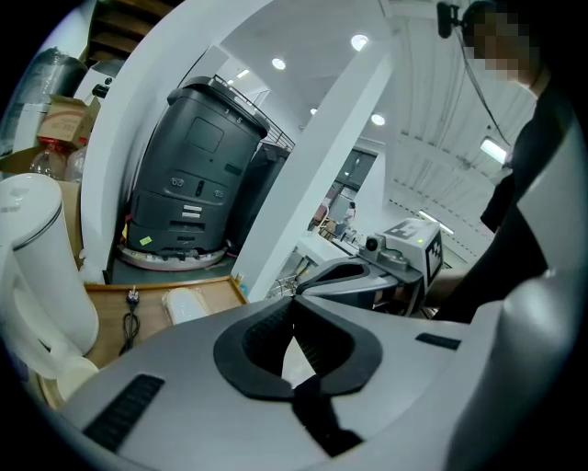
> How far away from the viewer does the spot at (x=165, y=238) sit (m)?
Approx. 0.58 m
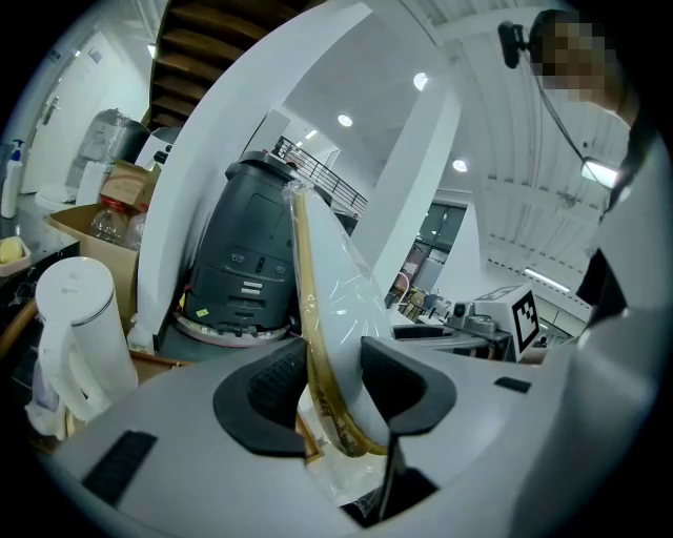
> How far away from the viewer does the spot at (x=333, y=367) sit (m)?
Approx. 0.10 m
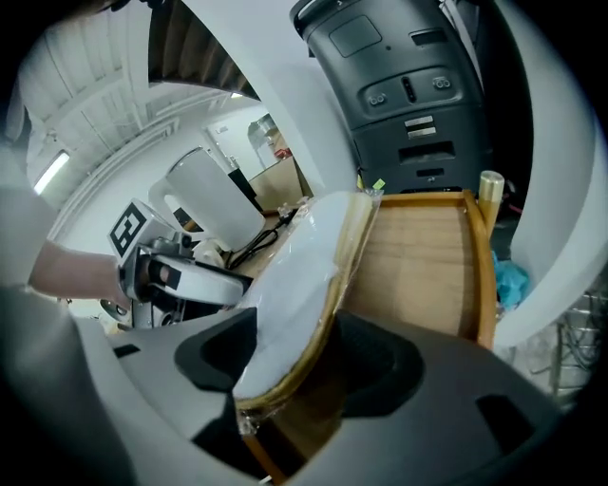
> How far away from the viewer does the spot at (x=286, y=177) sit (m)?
Approx. 0.69 m
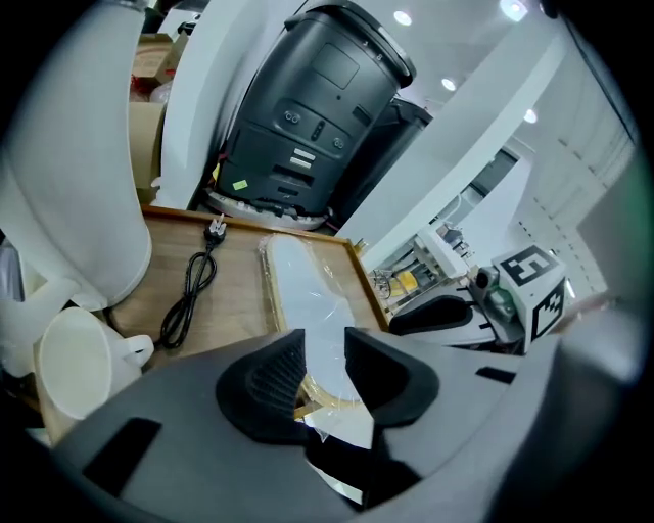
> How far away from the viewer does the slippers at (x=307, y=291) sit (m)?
Approx. 0.22 m
